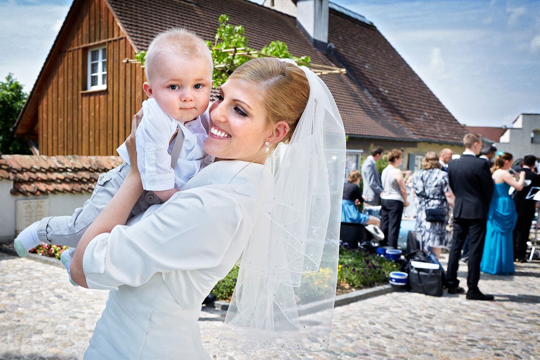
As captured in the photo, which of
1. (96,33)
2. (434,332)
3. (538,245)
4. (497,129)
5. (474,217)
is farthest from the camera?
(497,129)

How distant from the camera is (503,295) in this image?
7777mm

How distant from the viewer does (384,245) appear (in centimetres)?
1050

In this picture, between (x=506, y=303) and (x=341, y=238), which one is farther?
(x=341, y=238)

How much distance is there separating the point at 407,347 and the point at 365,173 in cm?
644

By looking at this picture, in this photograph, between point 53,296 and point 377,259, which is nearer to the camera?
point 53,296

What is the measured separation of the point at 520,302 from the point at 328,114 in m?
6.72

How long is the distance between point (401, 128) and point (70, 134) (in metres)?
13.0

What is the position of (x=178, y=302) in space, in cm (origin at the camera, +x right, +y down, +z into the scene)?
(-32, 42, 170)

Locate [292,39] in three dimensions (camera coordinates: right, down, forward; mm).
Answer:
(983, -6084, 21328)

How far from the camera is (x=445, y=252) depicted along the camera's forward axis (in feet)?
39.3

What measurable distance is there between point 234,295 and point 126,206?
2.31 ft

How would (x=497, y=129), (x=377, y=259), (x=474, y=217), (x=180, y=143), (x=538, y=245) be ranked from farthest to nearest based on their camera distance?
(x=497, y=129) → (x=538, y=245) → (x=377, y=259) → (x=474, y=217) → (x=180, y=143)

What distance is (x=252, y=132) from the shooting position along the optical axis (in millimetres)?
1806

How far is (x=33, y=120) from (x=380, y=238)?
51.5ft

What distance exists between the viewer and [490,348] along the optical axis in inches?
212

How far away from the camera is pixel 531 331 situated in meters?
6.05

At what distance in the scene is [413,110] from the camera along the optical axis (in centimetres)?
2328

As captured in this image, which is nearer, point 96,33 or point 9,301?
point 9,301

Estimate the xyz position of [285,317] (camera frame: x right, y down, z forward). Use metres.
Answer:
(0.06, 0.58, 2.08)

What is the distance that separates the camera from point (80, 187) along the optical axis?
35.8ft

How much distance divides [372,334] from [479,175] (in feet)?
10.2

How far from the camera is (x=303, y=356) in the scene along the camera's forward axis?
504cm
